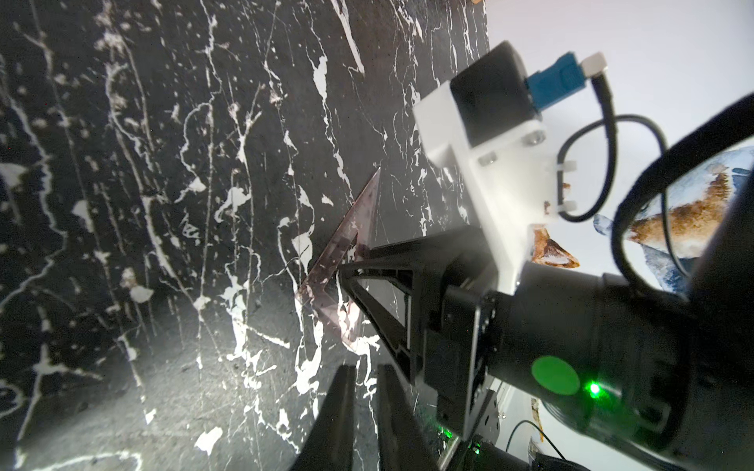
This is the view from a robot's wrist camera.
Along the gripper's forward direction, how far do the fingertips have left to the reddish triangular ruler?
11.7 centimeters.
Looking down from my wrist, is the reddish triangular ruler off to my left? Reply YES or NO.
YES.
